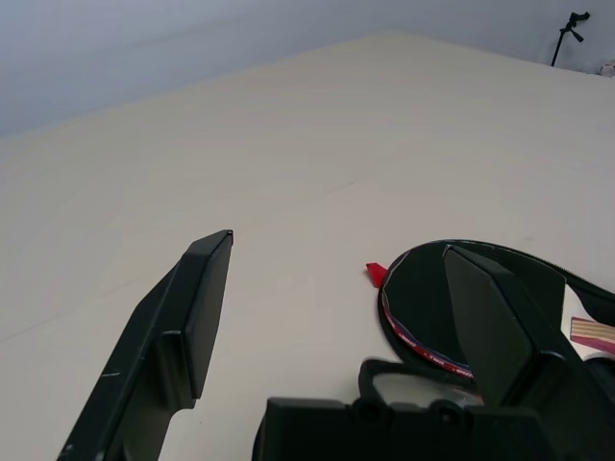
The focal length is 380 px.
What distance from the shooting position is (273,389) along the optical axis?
299 millimetres

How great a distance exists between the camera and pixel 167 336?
0.077m

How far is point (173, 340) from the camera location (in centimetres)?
7.8

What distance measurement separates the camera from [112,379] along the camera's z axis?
67 mm
